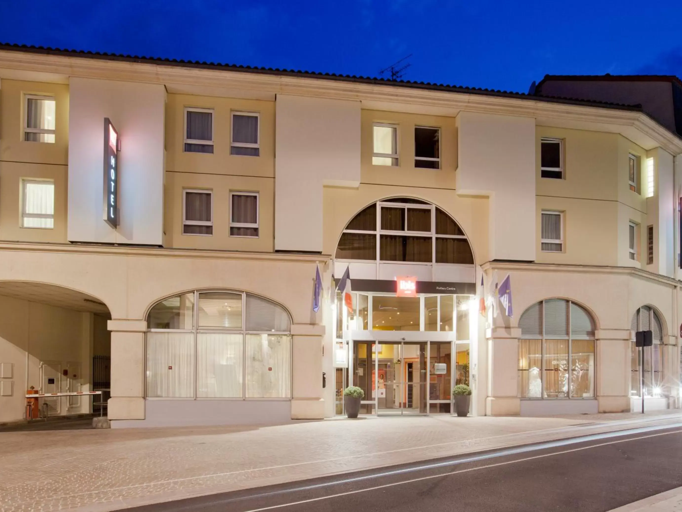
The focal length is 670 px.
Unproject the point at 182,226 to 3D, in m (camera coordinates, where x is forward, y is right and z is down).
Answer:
(20.14, -4.72, -0.87)

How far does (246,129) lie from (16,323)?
9.25m

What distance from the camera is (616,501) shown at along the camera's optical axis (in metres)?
9.38

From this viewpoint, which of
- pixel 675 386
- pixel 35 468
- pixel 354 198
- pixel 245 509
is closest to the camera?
pixel 245 509

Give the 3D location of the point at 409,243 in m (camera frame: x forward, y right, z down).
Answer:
(21.85, 2.22, -0.40)

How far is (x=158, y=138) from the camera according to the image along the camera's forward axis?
766 inches

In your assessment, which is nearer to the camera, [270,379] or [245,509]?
[245,509]

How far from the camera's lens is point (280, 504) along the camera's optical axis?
9229 millimetres

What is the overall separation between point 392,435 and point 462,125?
34.3 feet

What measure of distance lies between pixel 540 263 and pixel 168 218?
11.9 meters

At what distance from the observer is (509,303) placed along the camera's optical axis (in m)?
21.3

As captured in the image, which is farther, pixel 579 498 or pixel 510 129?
pixel 510 129

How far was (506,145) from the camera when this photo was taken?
22.0 m

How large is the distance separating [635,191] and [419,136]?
28.2 ft

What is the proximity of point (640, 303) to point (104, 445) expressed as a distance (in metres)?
18.0

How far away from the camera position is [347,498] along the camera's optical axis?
9586 millimetres

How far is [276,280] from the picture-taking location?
19990 millimetres

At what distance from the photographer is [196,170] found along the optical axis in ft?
66.6

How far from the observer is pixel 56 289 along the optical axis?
19335 mm

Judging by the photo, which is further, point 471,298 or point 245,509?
point 471,298

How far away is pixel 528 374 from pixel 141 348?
12084 mm

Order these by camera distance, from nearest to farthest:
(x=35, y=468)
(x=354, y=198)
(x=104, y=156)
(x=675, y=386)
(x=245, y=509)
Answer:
(x=245, y=509), (x=35, y=468), (x=104, y=156), (x=354, y=198), (x=675, y=386)

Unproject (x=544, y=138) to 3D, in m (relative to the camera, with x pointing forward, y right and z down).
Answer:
(23.12, 6.97, -4.02)
